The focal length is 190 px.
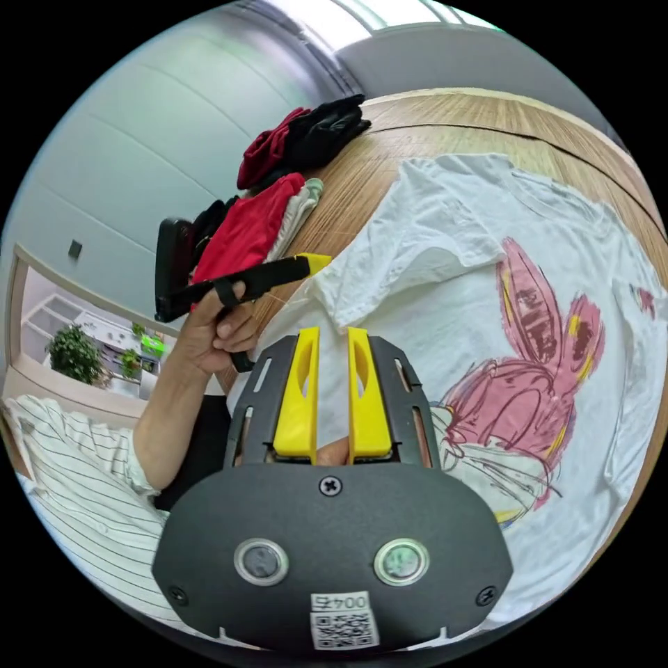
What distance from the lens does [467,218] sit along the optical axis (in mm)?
177

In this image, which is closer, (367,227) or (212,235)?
(367,227)

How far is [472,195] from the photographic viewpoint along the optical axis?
17.7 cm

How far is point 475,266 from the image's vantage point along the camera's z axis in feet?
0.531

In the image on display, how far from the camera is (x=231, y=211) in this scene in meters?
0.427

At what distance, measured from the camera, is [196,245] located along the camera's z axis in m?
0.450

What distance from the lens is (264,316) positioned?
302 millimetres

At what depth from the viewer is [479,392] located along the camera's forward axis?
133 mm

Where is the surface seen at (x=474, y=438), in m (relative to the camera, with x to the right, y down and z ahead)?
(0.115, 0.080, 0.123)

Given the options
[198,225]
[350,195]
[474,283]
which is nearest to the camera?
[474,283]

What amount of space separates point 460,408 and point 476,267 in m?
0.141

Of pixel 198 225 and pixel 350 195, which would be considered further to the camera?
pixel 198 225

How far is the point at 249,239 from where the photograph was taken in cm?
37.0

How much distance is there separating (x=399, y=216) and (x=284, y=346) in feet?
0.762

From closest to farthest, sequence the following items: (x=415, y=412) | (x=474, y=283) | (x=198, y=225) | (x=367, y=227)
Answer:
1. (x=415, y=412)
2. (x=474, y=283)
3. (x=367, y=227)
4. (x=198, y=225)

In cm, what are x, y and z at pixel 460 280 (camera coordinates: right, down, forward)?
(12.8, -6.2, 16.8)

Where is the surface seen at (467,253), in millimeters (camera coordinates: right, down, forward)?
(145, -95, 170)

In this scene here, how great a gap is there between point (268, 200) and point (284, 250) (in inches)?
6.42

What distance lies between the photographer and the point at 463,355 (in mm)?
150

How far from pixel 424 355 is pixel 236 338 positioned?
191mm

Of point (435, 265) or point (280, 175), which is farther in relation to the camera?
point (280, 175)

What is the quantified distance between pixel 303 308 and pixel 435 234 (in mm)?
192

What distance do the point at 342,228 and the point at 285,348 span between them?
256mm
